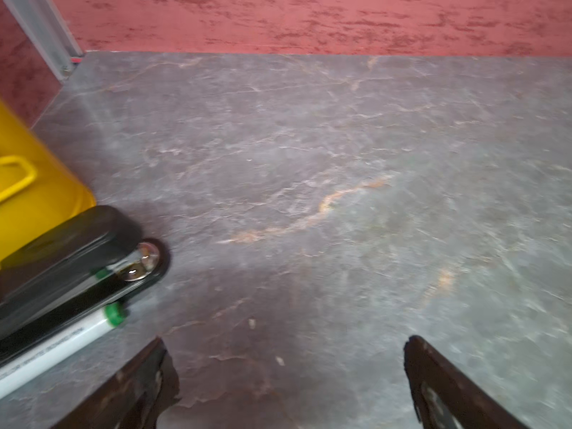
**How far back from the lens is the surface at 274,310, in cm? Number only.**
17.5

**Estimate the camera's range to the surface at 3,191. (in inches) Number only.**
5.3

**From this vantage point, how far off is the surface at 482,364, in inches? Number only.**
6.5

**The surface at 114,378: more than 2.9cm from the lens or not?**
Yes

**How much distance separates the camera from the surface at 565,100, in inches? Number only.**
13.6

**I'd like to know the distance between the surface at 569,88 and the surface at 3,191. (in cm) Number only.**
65.3

